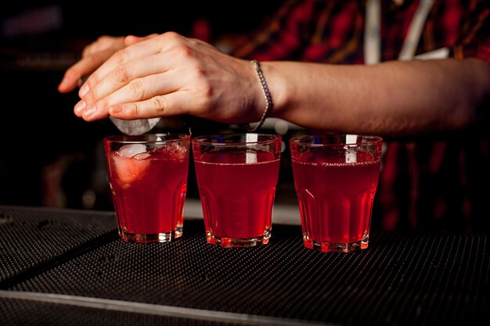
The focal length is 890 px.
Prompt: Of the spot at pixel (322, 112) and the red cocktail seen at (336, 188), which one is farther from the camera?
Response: The spot at pixel (322, 112) is the more distant one.

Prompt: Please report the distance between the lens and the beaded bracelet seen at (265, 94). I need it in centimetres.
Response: That's 84.1 cm.

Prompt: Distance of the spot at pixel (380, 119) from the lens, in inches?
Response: Approximately 39.1 in.

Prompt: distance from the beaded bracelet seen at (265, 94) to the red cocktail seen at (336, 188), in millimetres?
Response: I get 137 mm.

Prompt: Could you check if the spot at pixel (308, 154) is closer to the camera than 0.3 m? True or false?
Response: False.

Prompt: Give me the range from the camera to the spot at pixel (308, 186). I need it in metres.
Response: Roughly 0.762 m from the viewpoint.

